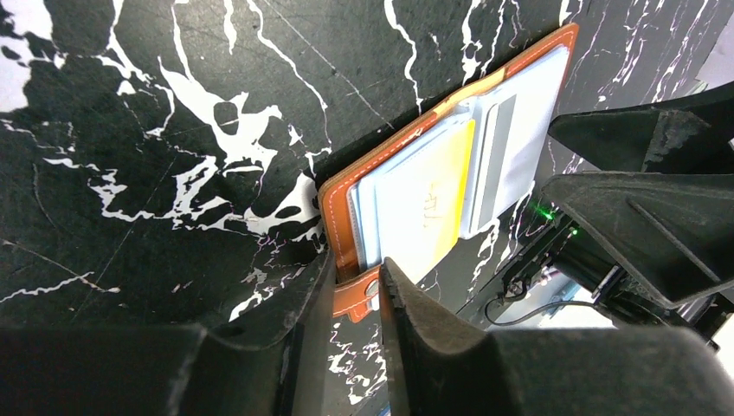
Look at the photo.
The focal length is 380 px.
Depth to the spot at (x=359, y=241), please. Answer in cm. The depth is 14.7 cm.
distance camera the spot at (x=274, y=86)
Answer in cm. Somewhere near 10.1 cm.
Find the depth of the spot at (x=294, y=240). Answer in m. It's 0.142 m away.
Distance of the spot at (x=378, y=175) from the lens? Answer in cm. The depth is 13.2 cm.
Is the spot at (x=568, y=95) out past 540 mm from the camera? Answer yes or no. No.
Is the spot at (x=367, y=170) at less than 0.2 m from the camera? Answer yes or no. Yes.
